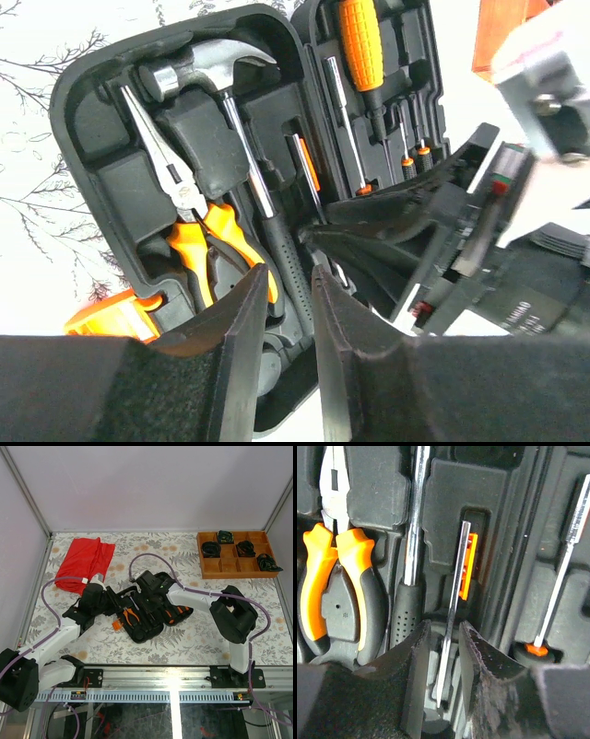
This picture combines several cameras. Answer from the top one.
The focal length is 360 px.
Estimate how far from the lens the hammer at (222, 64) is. 18.1 centimetres.
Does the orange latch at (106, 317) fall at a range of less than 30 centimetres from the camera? Yes.
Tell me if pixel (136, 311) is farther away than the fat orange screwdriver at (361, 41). No.
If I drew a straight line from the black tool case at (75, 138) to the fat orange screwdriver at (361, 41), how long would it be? 18.5 centimetres.
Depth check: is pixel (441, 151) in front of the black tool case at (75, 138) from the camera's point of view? No.
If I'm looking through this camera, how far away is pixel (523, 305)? 15.0 centimetres.
